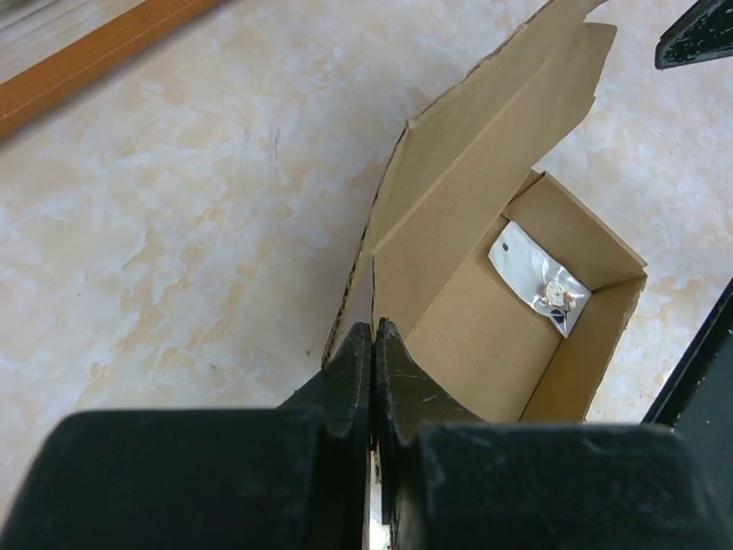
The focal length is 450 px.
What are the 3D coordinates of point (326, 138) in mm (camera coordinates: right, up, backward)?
(-31, 94, -305)

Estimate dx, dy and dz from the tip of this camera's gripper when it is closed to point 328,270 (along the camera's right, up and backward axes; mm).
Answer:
(-29, 22, -133)

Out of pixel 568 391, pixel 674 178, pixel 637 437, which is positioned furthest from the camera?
pixel 674 178

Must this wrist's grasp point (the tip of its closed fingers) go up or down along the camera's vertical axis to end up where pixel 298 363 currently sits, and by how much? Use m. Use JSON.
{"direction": "down", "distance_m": 0.033}

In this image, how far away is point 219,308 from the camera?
26.1cm

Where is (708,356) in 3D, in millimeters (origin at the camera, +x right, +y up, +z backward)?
(256, -62, -338)

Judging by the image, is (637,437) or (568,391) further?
(568,391)

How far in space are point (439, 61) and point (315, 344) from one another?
23.6cm

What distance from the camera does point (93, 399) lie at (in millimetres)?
234

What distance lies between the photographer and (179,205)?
10.61 inches

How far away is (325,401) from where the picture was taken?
8.3 cm

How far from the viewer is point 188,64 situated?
0.293 m

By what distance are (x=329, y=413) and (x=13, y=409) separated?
234 mm

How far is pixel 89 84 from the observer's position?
27.4 centimetres

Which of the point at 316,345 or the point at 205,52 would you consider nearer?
the point at 316,345

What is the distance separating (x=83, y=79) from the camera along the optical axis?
254 millimetres

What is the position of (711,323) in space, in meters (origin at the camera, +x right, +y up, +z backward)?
(0.266, -0.038, -0.347)

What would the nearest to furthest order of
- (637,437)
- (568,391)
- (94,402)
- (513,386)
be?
(637,437) → (94,402) → (568,391) → (513,386)

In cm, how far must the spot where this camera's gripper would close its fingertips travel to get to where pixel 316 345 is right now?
12.7

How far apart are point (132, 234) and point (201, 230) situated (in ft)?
0.125

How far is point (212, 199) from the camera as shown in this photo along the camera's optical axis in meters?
0.275

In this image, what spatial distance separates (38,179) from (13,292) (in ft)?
0.218

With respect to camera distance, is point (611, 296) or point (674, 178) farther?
point (674, 178)

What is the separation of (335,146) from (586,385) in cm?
21.9

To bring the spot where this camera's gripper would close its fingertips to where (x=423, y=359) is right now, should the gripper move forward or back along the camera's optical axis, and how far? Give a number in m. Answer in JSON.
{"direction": "forward", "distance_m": 0.131}

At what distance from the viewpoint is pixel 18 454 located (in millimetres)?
221

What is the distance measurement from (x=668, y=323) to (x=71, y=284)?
403 millimetres
